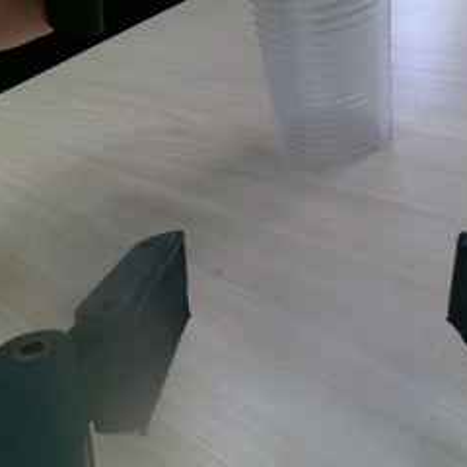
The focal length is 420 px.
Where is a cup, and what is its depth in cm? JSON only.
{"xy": [323, 35], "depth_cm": 19.4}
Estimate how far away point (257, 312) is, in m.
0.175
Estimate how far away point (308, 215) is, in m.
0.214
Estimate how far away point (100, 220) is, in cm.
24.5
